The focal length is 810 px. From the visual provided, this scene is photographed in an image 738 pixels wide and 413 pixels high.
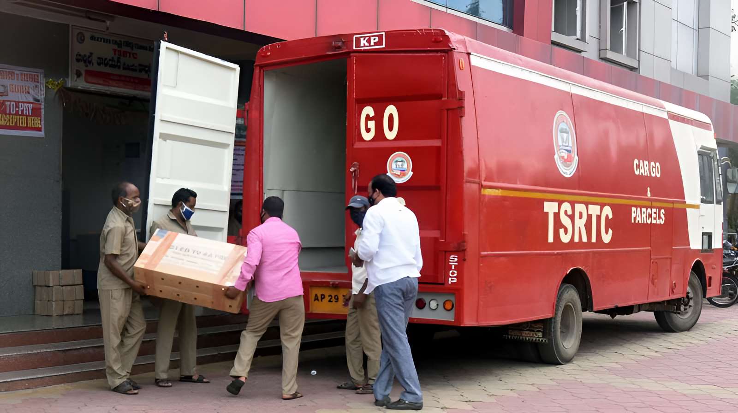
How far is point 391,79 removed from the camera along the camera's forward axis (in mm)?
7113

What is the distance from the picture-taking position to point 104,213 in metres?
12.1

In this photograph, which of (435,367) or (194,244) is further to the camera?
(435,367)

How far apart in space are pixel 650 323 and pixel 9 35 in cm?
1021

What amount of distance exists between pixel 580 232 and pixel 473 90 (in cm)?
237

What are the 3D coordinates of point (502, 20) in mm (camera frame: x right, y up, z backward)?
(2597, 3629, -15789)

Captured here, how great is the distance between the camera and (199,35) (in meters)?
10.5

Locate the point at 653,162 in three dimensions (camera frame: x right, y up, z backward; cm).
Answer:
(359, 55, -1022)

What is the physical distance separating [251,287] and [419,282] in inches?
57.3

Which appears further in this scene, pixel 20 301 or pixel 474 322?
pixel 20 301

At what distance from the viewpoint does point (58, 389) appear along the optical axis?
6.96 metres

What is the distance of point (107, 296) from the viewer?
667 cm

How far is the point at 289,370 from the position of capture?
6707 millimetres

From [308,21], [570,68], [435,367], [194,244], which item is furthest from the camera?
[570,68]

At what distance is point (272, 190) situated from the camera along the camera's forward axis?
26.3ft

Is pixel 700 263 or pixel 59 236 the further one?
pixel 700 263

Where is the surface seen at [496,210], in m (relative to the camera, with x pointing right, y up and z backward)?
(1.14, -0.04, -7.21)

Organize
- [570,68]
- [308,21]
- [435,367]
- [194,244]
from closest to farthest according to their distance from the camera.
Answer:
1. [194,244]
2. [435,367]
3. [308,21]
4. [570,68]

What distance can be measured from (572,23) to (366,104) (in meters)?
12.2

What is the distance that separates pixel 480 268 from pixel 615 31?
49.2 ft

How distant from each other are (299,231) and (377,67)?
2062 mm

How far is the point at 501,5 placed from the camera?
15820 mm

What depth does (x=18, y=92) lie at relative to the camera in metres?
9.21
